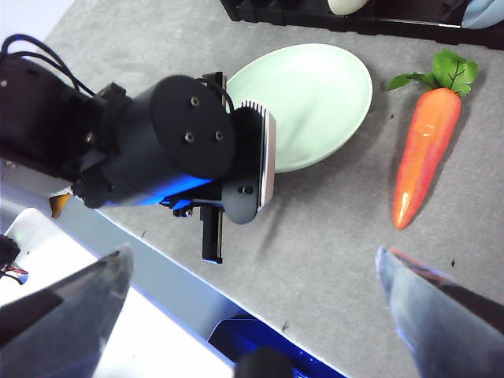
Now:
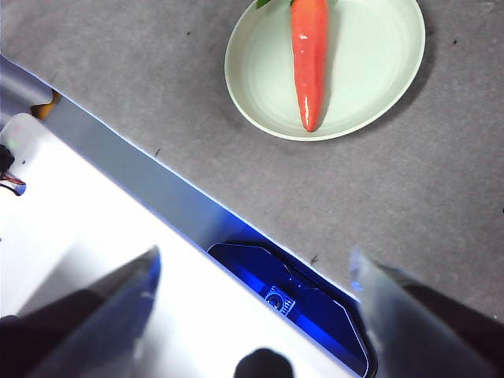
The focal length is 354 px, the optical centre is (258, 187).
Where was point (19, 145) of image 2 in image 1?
[25, 237]
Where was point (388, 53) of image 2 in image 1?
[336, 131]
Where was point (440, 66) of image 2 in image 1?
[381, 138]
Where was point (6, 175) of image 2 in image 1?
[12, 266]
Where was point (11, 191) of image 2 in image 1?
[15, 280]
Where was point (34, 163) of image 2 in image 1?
[37, 253]
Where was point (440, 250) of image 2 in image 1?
hidden
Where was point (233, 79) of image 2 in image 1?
hidden
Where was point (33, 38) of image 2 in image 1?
hidden
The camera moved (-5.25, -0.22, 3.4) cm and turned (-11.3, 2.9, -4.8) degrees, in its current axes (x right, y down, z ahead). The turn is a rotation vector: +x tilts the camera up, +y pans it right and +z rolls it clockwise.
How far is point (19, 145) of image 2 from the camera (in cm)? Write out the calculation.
In image 1: (25, 237)
Lens distortion: small
Without the rotation = (25, 237) rotated by (11.3, -2.9, 4.8) degrees = (-1, 146)
Shift in x = -1 − 19 = -20 px
Pixels from centre = -1 − 258 = -259 px
Depth = (focal length × move right − pixels from centre × move ahead) ÷ shift = (354 × (-5.25) − (-259) × 3.4) ÷ (-20) = (-1858.5 − (-880.6)) ÷ (-20) = -977.9 ÷ (-20) = 48.9 cm
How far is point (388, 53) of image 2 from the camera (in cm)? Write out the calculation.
In image 1: (336, 131)
Lens distortion: small
Without the rotation = (336, 131) rotated by (11.3, -2.9, 4.8) degrees = (328, 64)
Shift in x = 328 − 388 = -60 px
Pixels from centre = 328 − 258 = 70 px
Depth = (focal length × move right − pixels from centre × move ahead) ÷ shift = (354 × (-5.25) − 70 × 3.4) ÷ (-60) = (-1858.5 − 238) ÷ (-60) = -2096.5 ÷ (-60) = 34.9 cm
